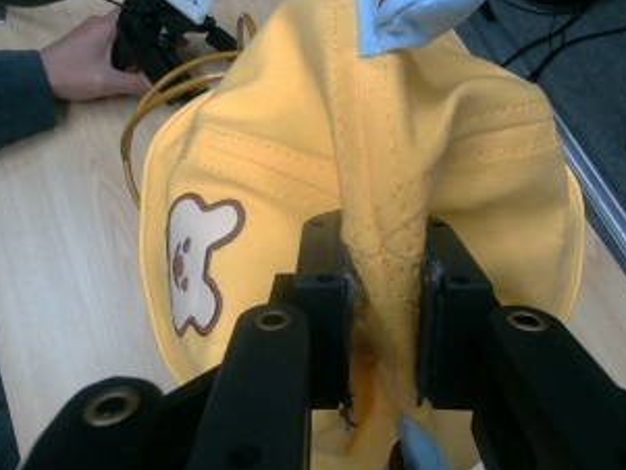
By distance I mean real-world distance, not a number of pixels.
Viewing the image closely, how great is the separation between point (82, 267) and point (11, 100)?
174 mm

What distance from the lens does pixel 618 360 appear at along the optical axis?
0.450m

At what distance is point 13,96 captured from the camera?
0.437 meters

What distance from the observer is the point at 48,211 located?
0.451m

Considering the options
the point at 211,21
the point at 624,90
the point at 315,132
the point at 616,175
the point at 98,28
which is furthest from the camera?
the point at 624,90

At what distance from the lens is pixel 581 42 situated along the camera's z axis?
4.727 ft

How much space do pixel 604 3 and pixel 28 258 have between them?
187.3 centimetres

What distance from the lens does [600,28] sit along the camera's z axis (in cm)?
147.3

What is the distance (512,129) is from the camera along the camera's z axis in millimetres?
113

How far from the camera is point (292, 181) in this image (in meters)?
0.121

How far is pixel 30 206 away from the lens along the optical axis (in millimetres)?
450

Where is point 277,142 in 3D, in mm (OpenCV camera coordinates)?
(-9, -25, 121)

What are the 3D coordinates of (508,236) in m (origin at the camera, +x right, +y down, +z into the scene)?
(0.057, 0.000, 0.129)

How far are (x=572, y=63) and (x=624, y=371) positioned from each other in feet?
4.222

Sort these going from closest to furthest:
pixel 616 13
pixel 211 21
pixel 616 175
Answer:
pixel 211 21
pixel 616 175
pixel 616 13

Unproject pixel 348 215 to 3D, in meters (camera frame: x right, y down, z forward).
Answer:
(0.007, -0.004, 0.090)

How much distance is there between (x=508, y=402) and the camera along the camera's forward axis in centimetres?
6.8

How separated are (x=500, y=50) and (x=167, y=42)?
4.146ft

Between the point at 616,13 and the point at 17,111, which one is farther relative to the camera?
the point at 616,13

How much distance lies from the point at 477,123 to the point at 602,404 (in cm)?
7.3

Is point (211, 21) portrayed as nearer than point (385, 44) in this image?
No

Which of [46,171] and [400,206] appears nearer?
[400,206]

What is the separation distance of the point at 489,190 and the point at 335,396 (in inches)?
2.70
